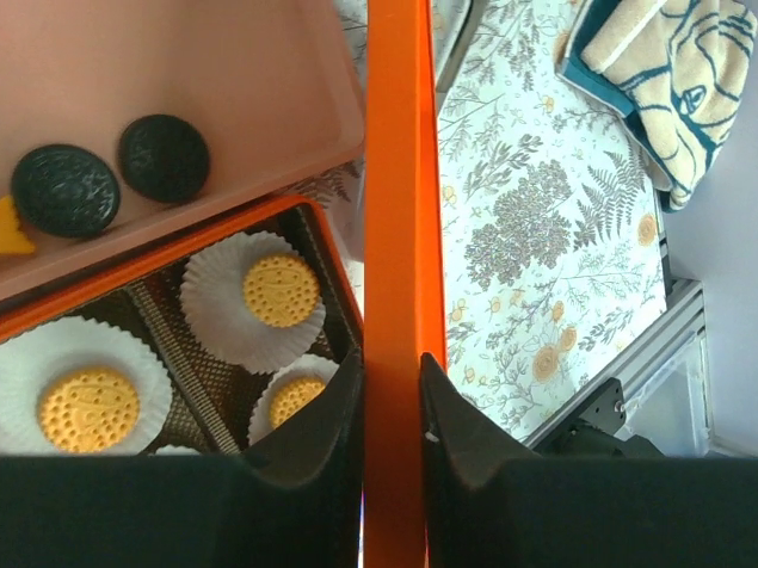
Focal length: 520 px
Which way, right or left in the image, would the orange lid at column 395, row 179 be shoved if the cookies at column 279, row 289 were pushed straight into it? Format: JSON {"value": "right"}
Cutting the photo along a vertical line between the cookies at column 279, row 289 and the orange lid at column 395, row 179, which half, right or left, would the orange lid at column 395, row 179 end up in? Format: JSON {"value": "right"}
